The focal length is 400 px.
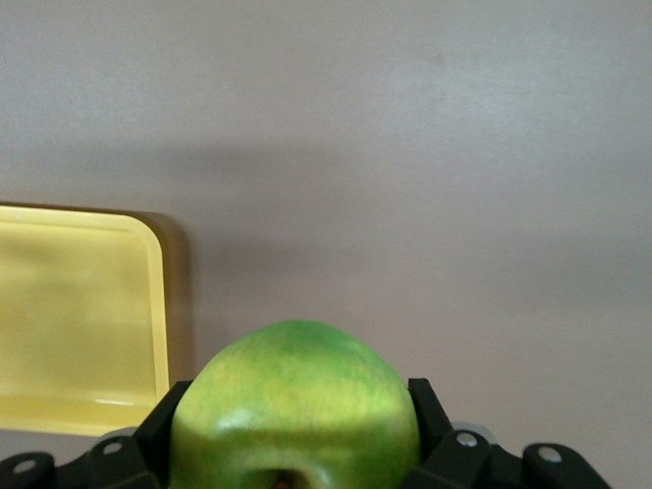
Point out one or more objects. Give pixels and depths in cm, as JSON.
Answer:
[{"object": "tray", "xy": [76, 317], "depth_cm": 43.3}]

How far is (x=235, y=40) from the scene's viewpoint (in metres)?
0.350

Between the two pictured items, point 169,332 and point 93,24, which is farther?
point 169,332

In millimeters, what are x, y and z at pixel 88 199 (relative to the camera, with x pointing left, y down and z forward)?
(244, -48, 397)

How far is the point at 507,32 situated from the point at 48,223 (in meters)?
0.477

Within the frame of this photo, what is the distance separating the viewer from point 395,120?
14.33 inches

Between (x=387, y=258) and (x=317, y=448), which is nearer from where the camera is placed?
(x=317, y=448)

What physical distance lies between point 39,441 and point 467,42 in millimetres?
662

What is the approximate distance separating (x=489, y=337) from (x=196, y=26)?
0.421 meters

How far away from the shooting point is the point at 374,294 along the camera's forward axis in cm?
41.4

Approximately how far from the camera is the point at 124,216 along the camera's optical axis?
0.371m

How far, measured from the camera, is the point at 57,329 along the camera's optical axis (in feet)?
1.438

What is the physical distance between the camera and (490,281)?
1.328 feet

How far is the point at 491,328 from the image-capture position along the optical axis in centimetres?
41.9

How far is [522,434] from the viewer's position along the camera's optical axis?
17.95 inches

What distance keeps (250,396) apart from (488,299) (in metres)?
0.354

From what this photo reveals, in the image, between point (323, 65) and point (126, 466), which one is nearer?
point (126, 466)

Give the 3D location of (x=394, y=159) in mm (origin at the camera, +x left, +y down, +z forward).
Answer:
(-63, -82, 374)
